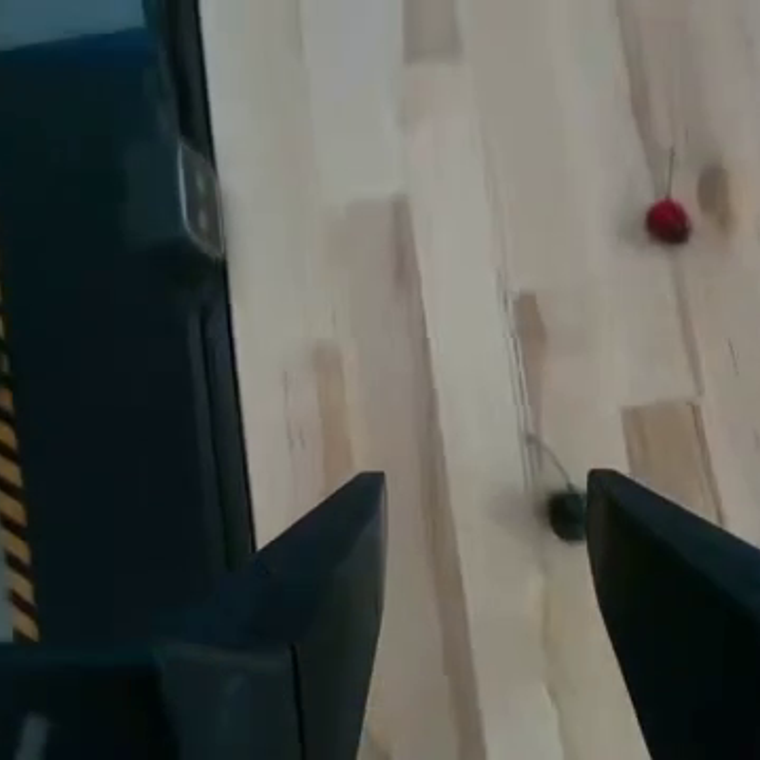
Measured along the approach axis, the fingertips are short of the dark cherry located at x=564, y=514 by 18.5 cm.
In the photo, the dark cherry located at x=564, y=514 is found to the right of the gripper.
